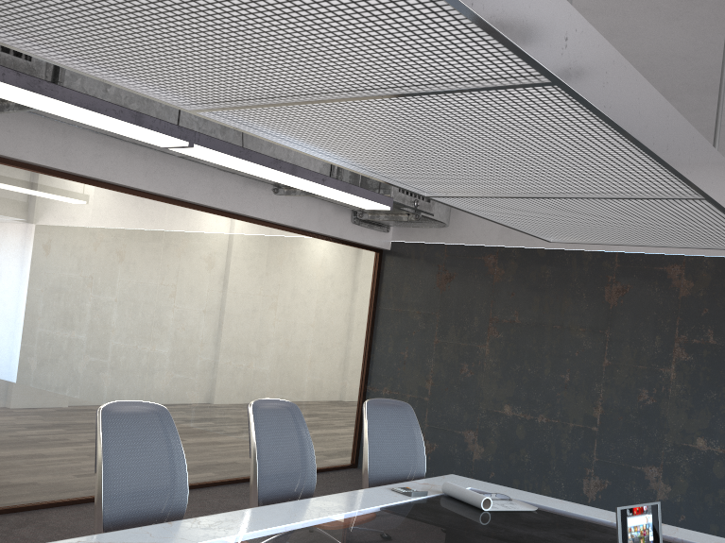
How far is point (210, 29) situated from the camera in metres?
2.09

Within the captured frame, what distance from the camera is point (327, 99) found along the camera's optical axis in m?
2.56

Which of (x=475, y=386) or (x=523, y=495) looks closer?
(x=523, y=495)

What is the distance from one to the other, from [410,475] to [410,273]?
416cm

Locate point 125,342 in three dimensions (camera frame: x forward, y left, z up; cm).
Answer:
(650, 186, -56)

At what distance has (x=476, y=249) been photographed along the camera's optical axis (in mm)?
8699

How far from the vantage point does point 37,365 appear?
5.86m

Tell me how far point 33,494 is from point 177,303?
6.18 ft

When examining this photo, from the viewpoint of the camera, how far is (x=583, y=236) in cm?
527

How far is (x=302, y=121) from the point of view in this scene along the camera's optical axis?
297 centimetres

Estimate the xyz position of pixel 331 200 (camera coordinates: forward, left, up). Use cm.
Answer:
(760, 28, 64)

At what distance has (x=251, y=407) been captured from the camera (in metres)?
4.23

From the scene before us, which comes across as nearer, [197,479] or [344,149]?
[344,149]

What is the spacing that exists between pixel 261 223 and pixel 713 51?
4145 millimetres

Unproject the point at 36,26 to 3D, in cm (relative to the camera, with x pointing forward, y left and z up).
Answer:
(221, 86, 65)

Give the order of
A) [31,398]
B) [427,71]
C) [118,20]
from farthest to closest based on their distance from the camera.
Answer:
1. [31,398]
2. [427,71]
3. [118,20]

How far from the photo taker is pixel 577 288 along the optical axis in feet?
26.4

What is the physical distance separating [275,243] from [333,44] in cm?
585

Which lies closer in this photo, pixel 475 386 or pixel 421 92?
pixel 421 92

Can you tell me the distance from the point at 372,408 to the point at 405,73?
3130mm

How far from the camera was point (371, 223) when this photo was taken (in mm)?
8899

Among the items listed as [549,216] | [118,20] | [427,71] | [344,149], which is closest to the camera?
[118,20]

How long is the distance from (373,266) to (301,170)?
13.6 ft
